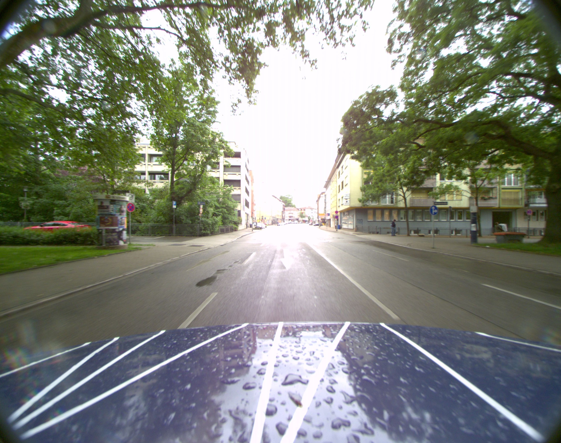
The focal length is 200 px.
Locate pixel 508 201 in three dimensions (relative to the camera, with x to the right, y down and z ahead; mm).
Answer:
(34699, -3376, 30059)

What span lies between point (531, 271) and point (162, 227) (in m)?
26.8

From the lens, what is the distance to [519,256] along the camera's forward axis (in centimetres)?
904

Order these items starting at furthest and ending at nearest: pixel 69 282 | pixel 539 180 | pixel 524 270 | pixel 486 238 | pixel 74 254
pixel 486 238 > pixel 539 180 > pixel 74 254 > pixel 524 270 > pixel 69 282

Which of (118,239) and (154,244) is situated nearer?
(118,239)

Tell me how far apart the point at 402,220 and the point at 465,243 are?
15806 millimetres

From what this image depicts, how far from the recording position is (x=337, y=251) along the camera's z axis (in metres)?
10.9

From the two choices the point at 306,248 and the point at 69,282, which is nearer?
the point at 69,282

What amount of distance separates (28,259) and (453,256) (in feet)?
59.1

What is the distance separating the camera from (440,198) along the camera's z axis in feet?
97.5

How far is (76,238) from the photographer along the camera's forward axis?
40.9ft

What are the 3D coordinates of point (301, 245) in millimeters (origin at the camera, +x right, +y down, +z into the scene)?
(1340, 1523, 13532)

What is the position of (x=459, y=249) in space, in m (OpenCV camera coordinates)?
(10.26, 1.51, 11.38)

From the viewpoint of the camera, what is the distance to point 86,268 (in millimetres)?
7060

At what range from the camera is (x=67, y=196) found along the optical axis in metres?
19.2

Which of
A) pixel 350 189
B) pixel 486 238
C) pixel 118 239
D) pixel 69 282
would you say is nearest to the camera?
pixel 69 282

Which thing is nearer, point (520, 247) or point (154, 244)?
point (520, 247)

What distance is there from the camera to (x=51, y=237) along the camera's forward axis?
12.6 meters

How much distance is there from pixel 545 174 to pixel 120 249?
78.1ft

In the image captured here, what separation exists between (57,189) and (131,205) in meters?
16.6

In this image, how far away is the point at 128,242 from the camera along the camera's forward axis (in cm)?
1259

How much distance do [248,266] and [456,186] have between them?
1190 inches

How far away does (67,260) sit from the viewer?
768cm
